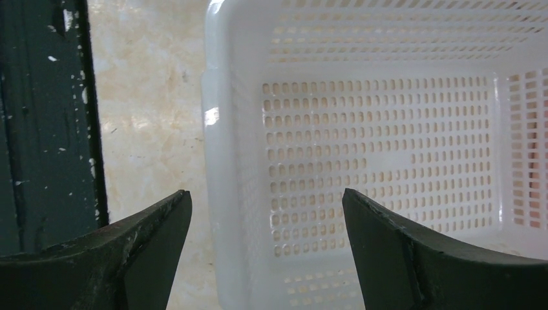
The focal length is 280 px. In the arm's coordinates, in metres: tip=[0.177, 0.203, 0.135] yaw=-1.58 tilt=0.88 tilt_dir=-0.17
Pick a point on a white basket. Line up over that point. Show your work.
White basket: at (366, 92)
Spot straight below the gripper: (243, 176)
Offset right in the picture ≈ 0.125 m
Offset up in the picture ≈ 0.088 m
Picture right, in the arm's axes = (cos(yaw), sin(yaw)) = (cos(-1.58), sin(-1.58)) = (-0.009, -1.000)
Picture up, in the arm's axes = (-sin(yaw), cos(yaw)) = (1.000, -0.009)
Move = offset right × picture right + offset up × picture up = 0.125 × (-0.009, -1.000) + 0.088 × (1.000, -0.009) = (0.087, -0.126) m
Goal = tip + move = (0.177, 0.203) + (0.087, -0.126) = (0.264, 0.077) m
Distance to move = √(0.087² + (-0.126)²) = 0.153 m
Already lined up (within 0.02 m)? 0.153 ≥ 0.02, so no
